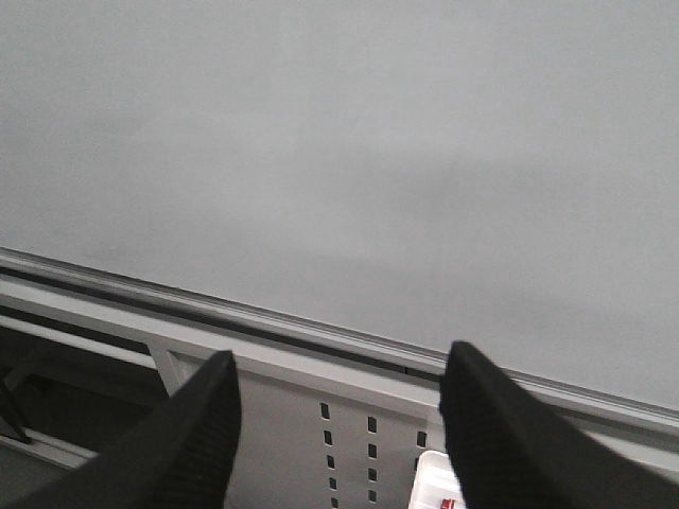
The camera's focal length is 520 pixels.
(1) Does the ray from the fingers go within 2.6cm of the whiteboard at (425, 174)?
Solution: No.
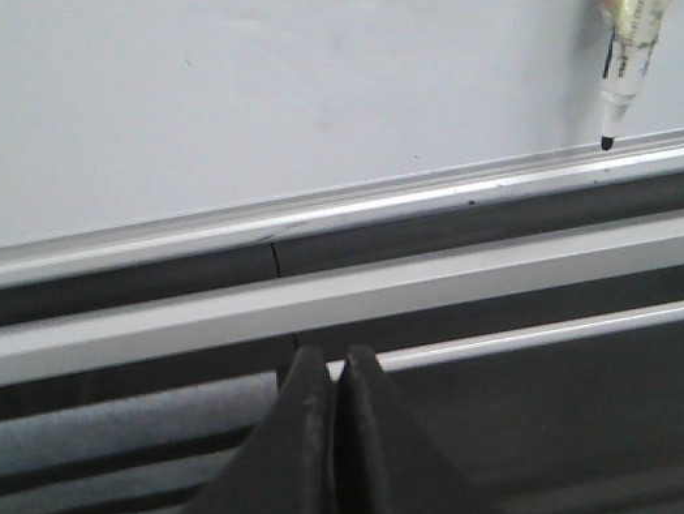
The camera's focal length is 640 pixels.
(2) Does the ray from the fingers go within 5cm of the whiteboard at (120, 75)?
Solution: No.
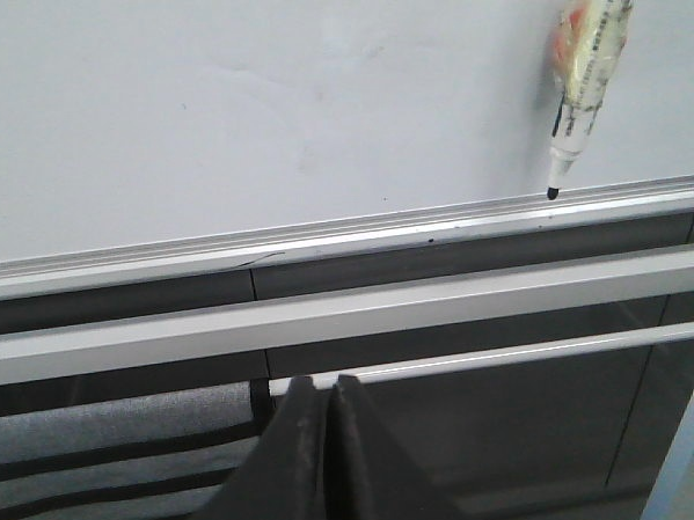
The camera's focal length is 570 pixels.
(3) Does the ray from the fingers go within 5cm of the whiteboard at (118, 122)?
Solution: No.
